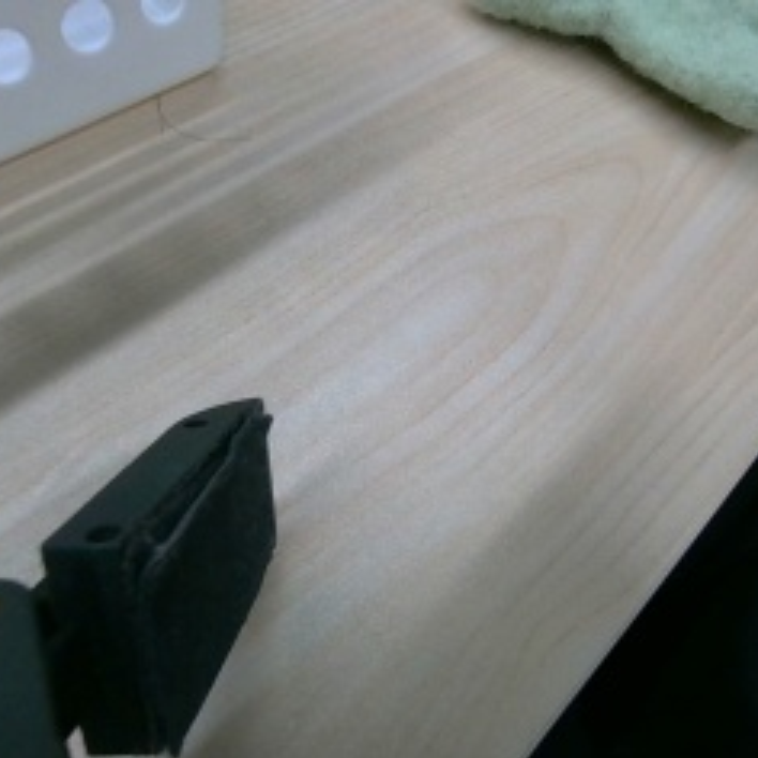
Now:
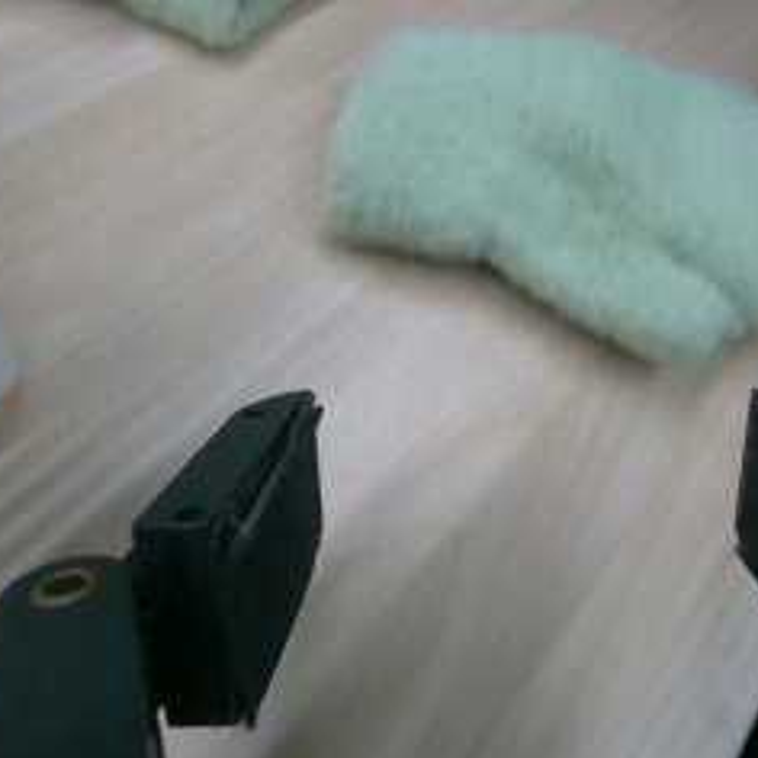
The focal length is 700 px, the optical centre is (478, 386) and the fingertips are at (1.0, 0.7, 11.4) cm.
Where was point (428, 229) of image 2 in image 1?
[555, 2]
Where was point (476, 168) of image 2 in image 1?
out of view
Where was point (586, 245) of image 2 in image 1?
[688, 24]
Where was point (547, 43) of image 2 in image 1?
out of view
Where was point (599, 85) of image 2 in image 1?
out of view
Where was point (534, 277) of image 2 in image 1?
[641, 48]
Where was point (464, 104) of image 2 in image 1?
out of view
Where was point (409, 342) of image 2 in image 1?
[529, 93]
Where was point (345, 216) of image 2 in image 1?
out of view
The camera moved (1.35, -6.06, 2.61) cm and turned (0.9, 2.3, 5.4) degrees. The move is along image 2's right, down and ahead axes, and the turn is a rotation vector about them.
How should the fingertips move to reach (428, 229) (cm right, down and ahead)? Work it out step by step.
Match in image 1: (555, 2)
Lens distortion: small
Corrected for the turn = (555, 2) rotated by (-0.9, -2.3, -5.4) degrees = (491, 13)
Shift in y = 13 - 229 = -216 px
Pixels from centre = 13 - 386 = -373 px
Depth = (focal length · move down - pixels from centre · move ahead) / shift = (700 · (-6.06) - (-373) · 2.61) / (-216) = (-4242 - (-973.53)) / (-216) = -3268.47 / (-216) = 15.1 cm
Right of the camera = (x - centre x) · depth / focal length = (428 - 478) · 15.1 / 700 = -1.1 cm
Down from the camera = (y - centre y) · depth / focal length = (229 - 386) · 15.1 / 700 = -3.4 cm
From the fingertips = (right, down, depth) - fingertips = (-1.1, -3.4, 15.1) - (1.0, 0.7, 11.4) = (-2.1, -4.1, 3.7) cm
Between the fingers? no
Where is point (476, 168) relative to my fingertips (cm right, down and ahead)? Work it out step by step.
Match in image 1: out of view, so can't triangulate
Depth ≈ 15.0 cm
Right of the camera = (x - centre x) · depth / focal length = (476 - 478) · 15.0 / 700 = 0.0 cm
Down from the camera = (y - centre y) · depth / focal length = (168 - 386) · 15.0 / 700 = -4.7 cm
From the fingertips = (right, down, depth) - fingertips = (0.0, -4.7, 15.0) - (1.0, 0.7, 11.4) = (-1.0, -5.4, 3.6) cm
Between the fingers? no
